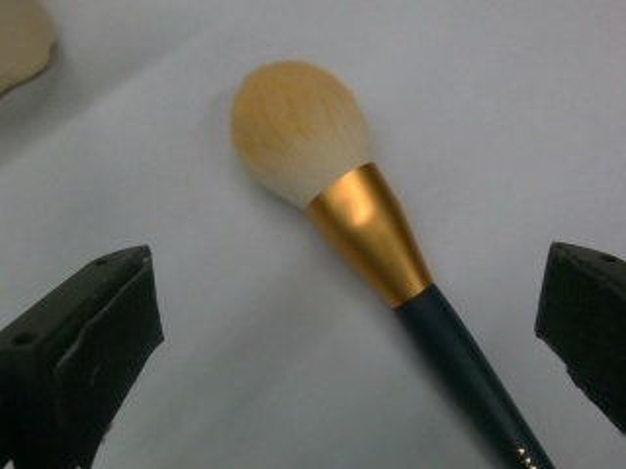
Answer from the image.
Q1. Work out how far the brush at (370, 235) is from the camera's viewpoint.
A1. 14.0 centimetres

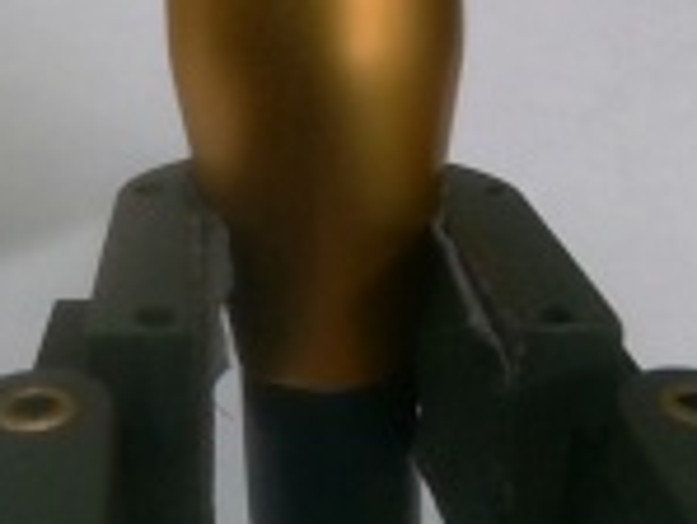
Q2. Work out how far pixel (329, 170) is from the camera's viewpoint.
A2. 7.4 centimetres

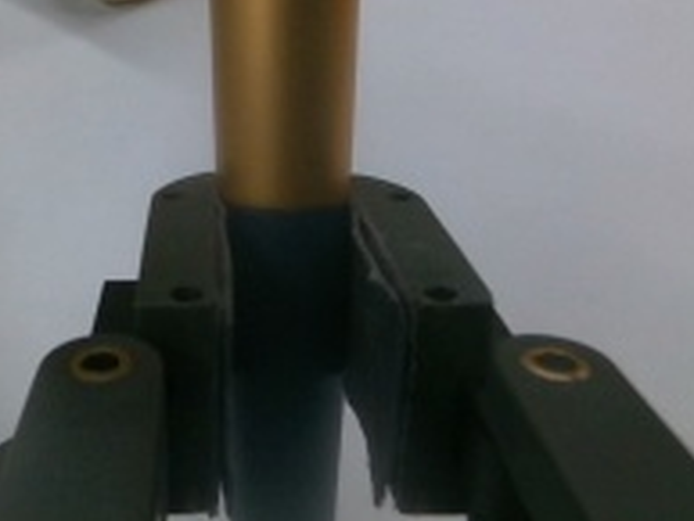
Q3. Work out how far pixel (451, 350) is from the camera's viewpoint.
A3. 7.1 centimetres

